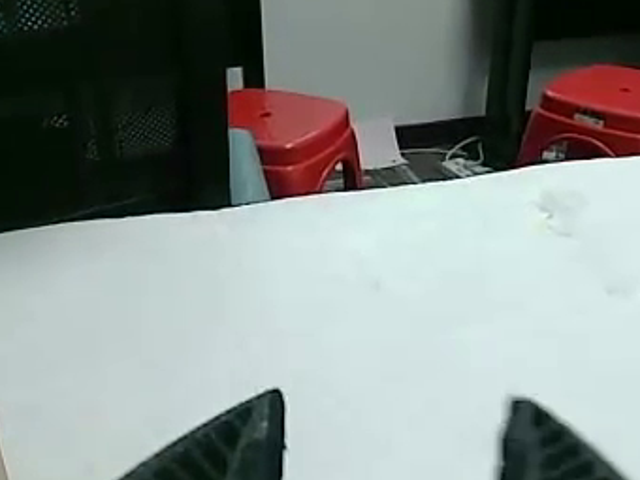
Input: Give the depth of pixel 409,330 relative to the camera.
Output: The depth is 39 centimetres.
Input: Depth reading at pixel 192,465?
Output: The depth is 11 centimetres.
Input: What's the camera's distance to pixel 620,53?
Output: Pixel 620,53 sits about 243 centimetres away.
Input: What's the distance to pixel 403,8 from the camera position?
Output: Depth: 234 centimetres.
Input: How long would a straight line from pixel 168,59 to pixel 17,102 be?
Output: I'd say 11 centimetres.
